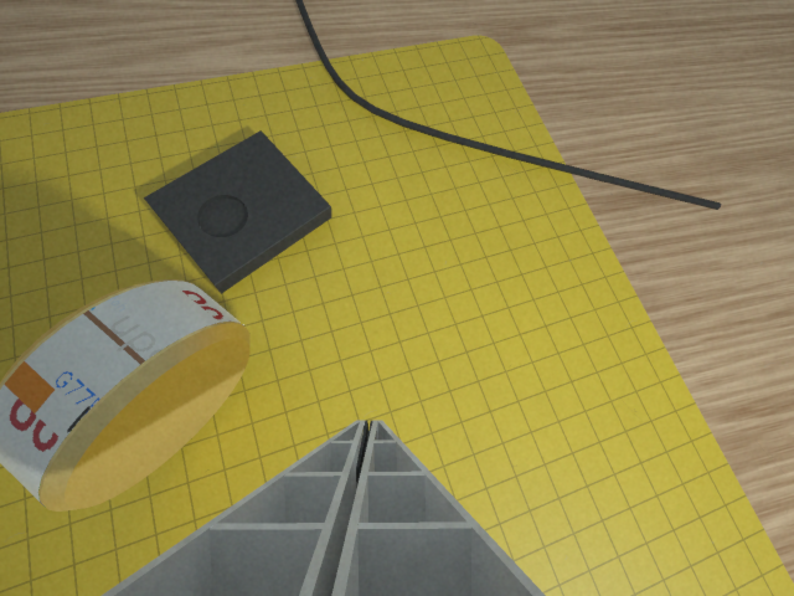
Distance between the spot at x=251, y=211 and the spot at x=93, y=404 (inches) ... 5.2
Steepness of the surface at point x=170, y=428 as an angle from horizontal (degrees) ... 90
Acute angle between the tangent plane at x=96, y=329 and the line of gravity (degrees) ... 76
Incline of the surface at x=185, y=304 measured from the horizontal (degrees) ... 53
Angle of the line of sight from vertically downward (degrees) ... 21
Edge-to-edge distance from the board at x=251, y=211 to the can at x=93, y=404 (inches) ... 0.8
